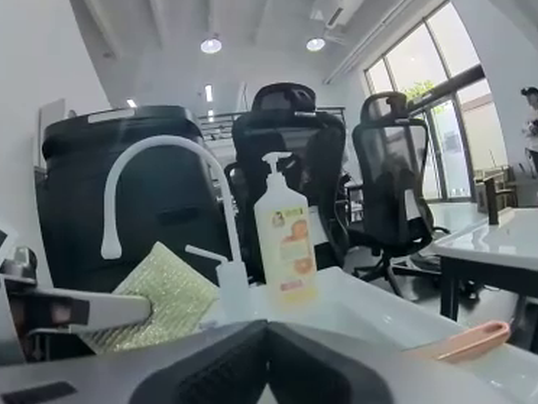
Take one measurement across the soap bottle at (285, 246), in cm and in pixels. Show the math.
Actual size ≈ 30.1 cm
Edge pixels: (273, 152), (293, 307)
Size in the image = sqrt((293 - 273)^2 + (307 - 152)^2) = 156 px
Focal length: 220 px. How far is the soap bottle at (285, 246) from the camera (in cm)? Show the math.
Distance = focal length * actual size / size in the image = 220 * 30.1 / 156 = 42.4 cm
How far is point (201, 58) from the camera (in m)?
4.255
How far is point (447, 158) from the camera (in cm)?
393.7
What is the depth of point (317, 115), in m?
0.782
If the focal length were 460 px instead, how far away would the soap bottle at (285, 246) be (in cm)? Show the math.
Distance = focal length * actual size / size in the image = 460 * 30.1 / 156 = 88.8 cm
